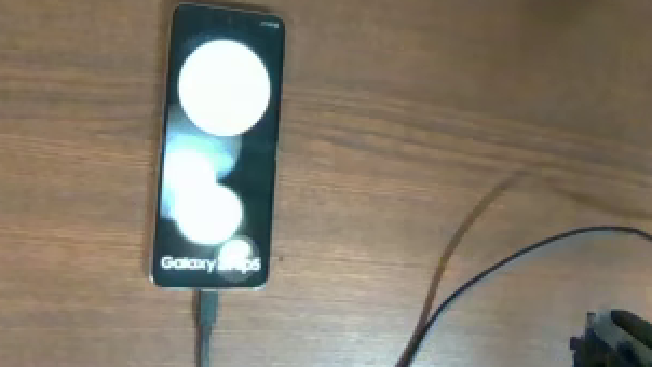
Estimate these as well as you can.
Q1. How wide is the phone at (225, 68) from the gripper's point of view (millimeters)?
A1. Best guess: 69 mm.

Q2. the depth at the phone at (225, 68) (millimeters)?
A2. 420 mm.

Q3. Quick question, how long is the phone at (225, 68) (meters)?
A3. I'd put the phone at (225, 68) at 0.17 m.

